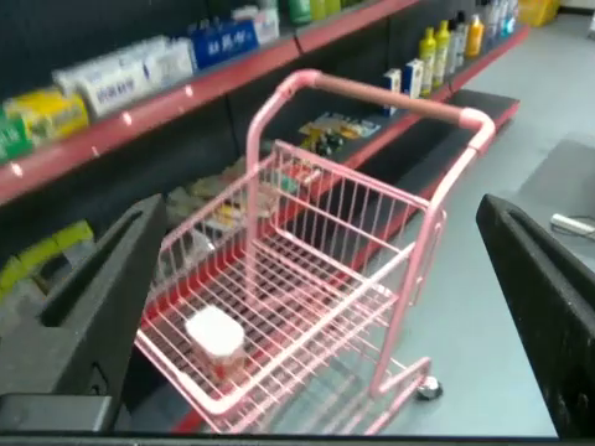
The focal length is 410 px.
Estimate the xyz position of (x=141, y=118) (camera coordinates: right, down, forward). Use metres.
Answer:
(-0.275, -0.183, 0.708)

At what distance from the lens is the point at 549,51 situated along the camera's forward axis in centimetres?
265.8

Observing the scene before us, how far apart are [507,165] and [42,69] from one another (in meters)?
1.82

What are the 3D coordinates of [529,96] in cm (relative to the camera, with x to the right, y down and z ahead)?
(126.9, -69.8, 228.8)

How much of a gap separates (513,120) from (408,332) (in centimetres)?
140.8

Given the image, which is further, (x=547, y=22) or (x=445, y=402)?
(x=547, y=22)

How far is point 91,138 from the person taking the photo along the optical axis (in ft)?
2.16

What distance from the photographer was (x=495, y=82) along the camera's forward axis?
7.920ft

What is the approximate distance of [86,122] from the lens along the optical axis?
0.66 metres

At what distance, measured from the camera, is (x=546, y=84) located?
7.749ft

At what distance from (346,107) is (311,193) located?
0.44m

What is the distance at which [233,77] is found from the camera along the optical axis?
0.81 metres

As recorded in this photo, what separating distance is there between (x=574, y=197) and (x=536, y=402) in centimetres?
96.1

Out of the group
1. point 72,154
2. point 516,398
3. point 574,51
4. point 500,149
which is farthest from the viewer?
point 574,51

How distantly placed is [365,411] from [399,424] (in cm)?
9.9

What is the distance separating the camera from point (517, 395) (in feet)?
3.80

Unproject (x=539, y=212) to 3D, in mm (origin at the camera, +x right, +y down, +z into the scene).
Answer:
(968, -42, 1677)

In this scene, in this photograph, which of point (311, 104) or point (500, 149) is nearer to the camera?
point (311, 104)

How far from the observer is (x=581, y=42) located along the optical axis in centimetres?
274.0

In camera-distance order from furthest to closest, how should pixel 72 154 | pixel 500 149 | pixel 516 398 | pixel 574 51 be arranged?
pixel 574 51 > pixel 500 149 > pixel 516 398 > pixel 72 154

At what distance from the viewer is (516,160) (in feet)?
6.28

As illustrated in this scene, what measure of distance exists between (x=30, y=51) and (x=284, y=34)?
0.52 m

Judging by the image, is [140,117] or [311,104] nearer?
[140,117]
